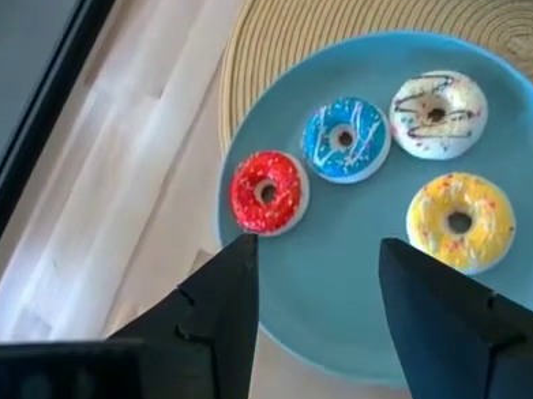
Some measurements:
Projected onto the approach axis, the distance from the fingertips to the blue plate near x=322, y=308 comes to 4.2 in.
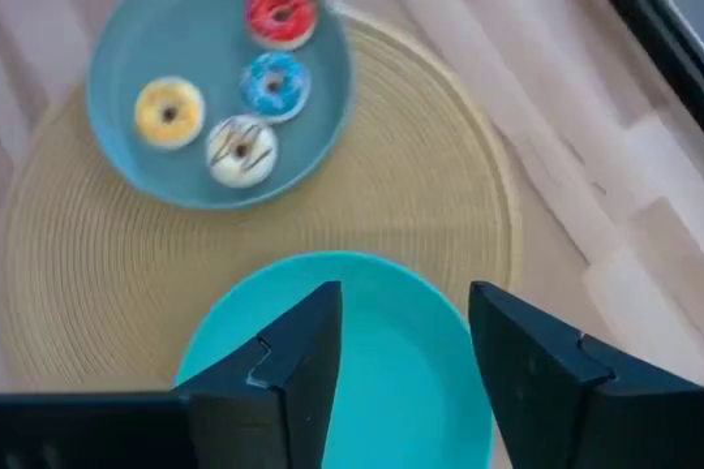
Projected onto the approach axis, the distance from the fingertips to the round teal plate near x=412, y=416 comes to 4.9 in.
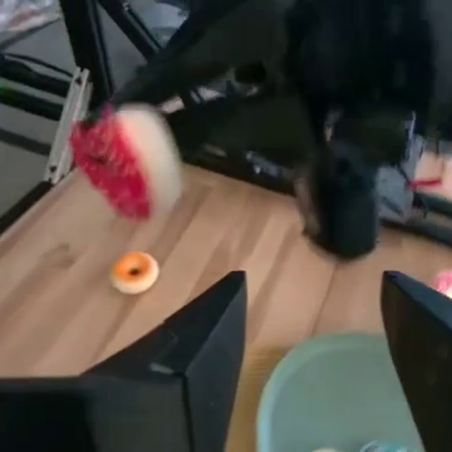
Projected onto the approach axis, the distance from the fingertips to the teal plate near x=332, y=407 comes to 7.8 in.
